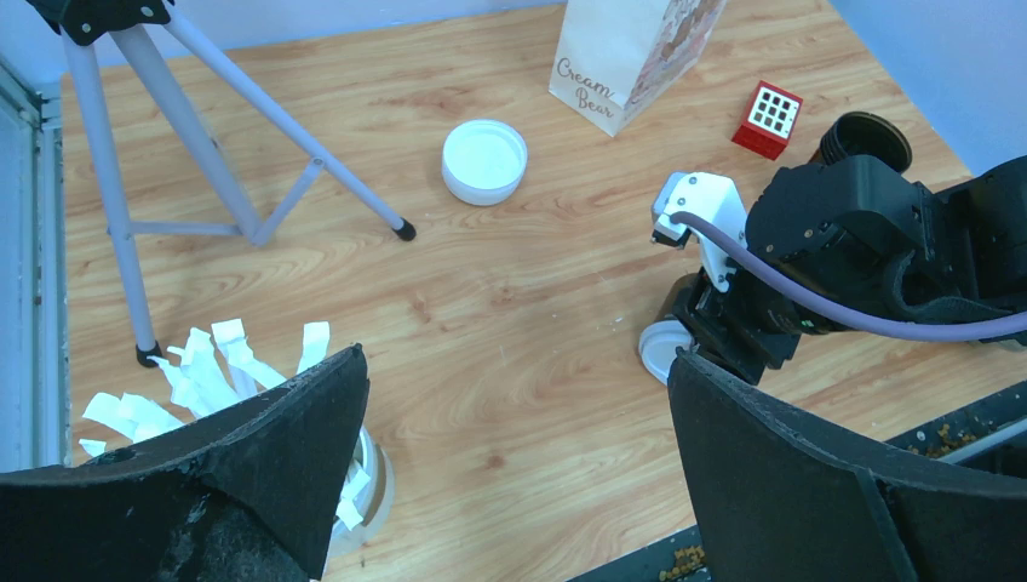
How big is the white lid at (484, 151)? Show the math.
Physical size ≈ 9.6 cm
Edge pixels: (476, 203), (490, 121)
Apparent size = √((490 - 476)² + (203 - 121)²) = 83 px
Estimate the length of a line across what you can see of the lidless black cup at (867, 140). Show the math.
Physical size ≈ 9.7 cm
Edge pixels: (823, 135), (908, 146)
Apparent size = √((908 - 823)² + (146 - 135)²) = 86 px
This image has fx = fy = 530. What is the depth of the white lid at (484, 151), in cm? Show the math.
Depth = focal length · physical size / apparent size = 530 · 9.6 / 83 = 61.3 cm
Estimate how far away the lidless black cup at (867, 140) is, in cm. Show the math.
Depth = focal length · physical size / apparent size = 530 · 9.7 / 86 = 59.8 cm
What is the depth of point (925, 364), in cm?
58.6
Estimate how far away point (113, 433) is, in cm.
45.8
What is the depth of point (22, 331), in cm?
50.8
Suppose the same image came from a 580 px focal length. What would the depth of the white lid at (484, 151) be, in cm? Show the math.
Depth = focal length · physical size / apparent size = 580 · 9.6 / 83 = 67.1 cm
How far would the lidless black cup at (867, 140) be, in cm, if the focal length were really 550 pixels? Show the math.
Depth = focal length · physical size / apparent size = 550 · 9.7 / 86 = 62.0 cm
